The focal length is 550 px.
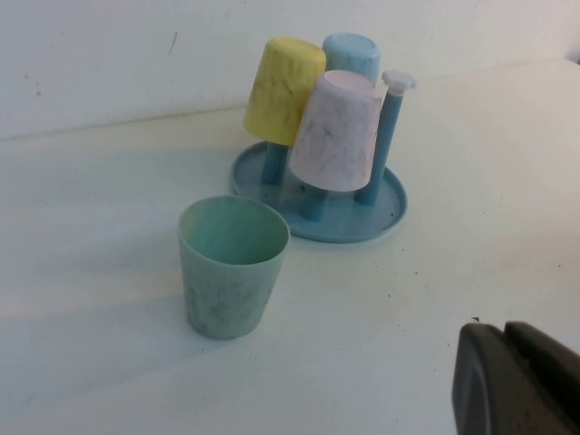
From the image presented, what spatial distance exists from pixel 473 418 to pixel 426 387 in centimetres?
30.7

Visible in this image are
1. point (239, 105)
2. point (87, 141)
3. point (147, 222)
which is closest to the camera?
point (147, 222)

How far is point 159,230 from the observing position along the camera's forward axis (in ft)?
1.619

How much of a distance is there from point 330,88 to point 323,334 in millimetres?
197

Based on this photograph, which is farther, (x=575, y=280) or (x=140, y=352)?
(x=575, y=280)

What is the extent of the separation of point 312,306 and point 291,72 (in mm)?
203

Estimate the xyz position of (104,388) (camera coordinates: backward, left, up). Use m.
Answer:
(-0.365, 0.120, -0.108)

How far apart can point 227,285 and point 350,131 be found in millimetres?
179

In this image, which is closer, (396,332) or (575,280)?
(396,332)

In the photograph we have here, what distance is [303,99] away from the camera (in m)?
0.483

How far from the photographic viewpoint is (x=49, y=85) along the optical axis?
1.806ft

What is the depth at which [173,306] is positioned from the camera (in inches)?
16.86

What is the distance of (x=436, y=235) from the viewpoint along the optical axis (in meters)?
0.526

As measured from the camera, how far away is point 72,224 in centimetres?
48.5

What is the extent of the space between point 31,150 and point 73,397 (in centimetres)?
29.5

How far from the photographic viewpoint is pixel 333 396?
0.374m

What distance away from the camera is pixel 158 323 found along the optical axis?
16.31 inches

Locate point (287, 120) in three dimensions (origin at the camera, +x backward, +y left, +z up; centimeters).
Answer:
(-49.3, -0.1, 9.4)

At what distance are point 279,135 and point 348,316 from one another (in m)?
0.178

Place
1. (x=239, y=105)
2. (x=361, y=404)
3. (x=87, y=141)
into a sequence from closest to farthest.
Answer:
(x=361, y=404) → (x=87, y=141) → (x=239, y=105)

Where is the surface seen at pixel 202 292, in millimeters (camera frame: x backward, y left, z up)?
(-357, 55, -44)

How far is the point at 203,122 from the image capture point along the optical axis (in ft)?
2.119

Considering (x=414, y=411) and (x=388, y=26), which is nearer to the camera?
(x=414, y=411)
